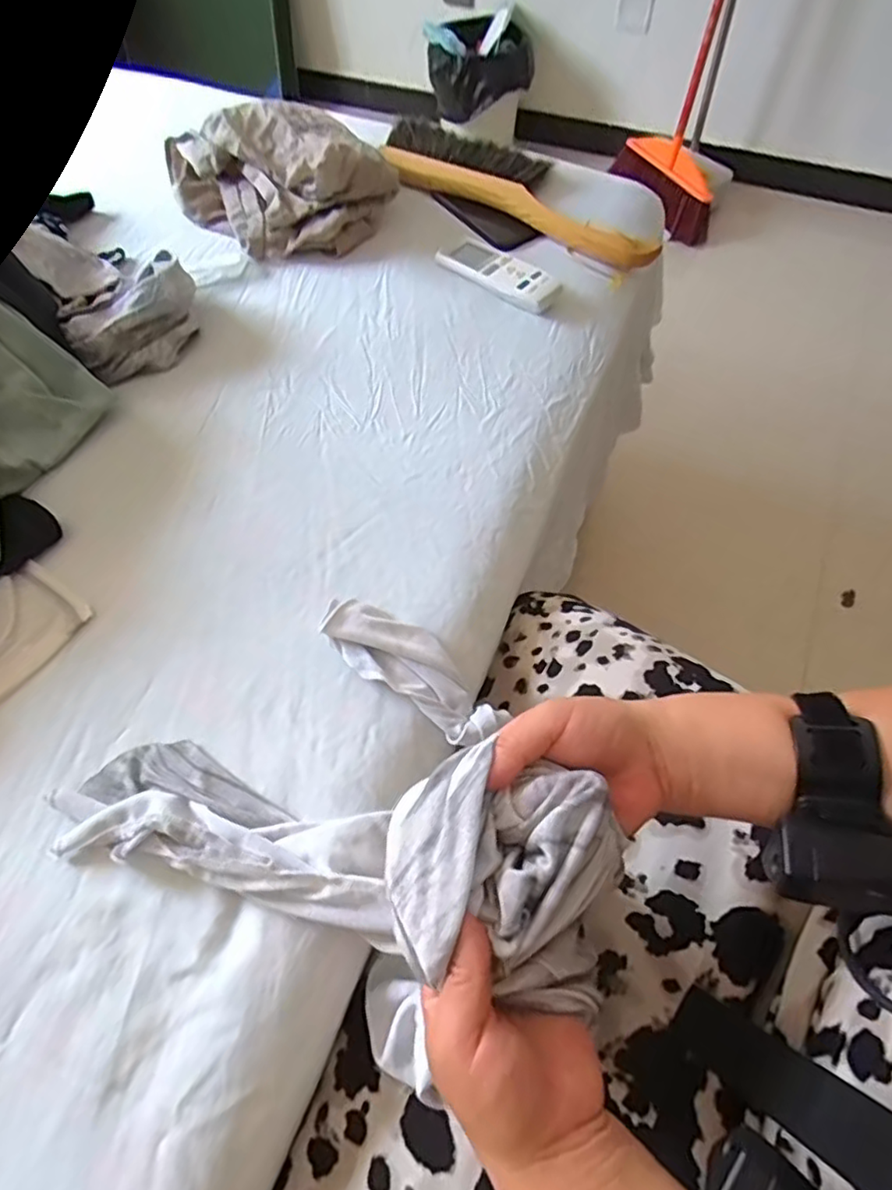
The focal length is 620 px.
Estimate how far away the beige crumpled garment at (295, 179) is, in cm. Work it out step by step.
Opposite edges: (168, 176), (398, 178)
Real size parallel to the image plane: about 28.1 cm
Size in pixels = sqrt((398 - 168)^2 + (178 - 176)^2) = 230 px
Distance = focal length * real size / size in pixels = 620 * 28.1 / 230 = 75.7 cm
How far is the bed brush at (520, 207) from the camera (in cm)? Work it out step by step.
Opposite edges: (379, 150), (655, 261)
Real size parallel to the image plane: about 38.0 cm
Size in pixels = sqrt((655 - 379)^2 + (261 - 150)^2) = 297 px
Distance = focal length * real size / size in pixels = 620 * 38.0 / 297 = 79.3 cm
